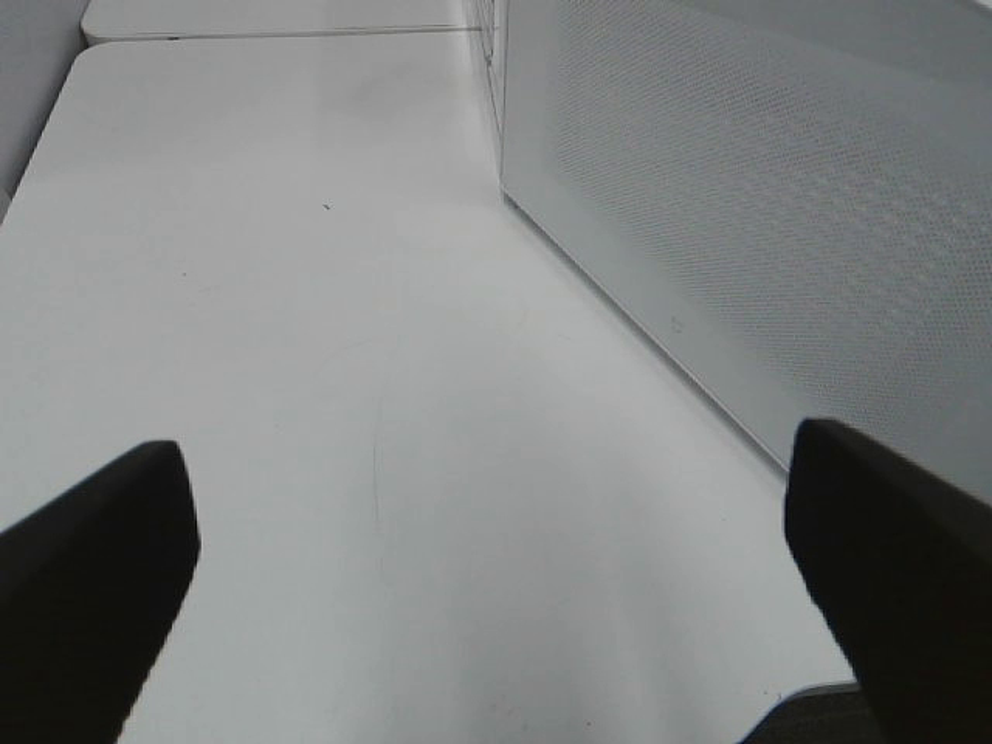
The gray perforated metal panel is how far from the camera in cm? 31 cm
